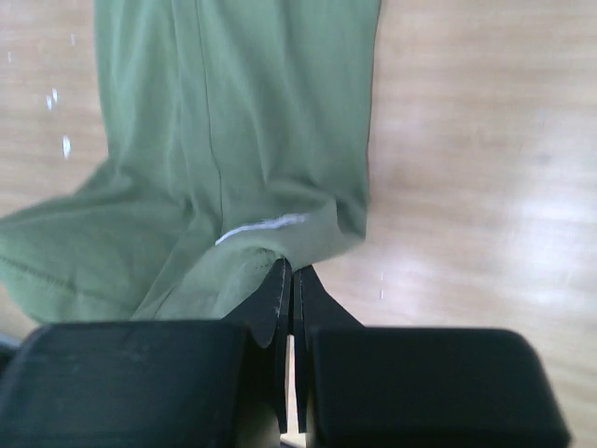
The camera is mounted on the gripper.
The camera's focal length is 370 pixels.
Quick one: depth of the surface at <452, 190>? Measure in cm. 21.8 centimeters.
Quick one: depth of the surface at <117, 199>? Measure in cm. 27.8 centimeters.
Quick one: depth of the surface at <381, 253>? Measure in cm. 24.1 centimeters.
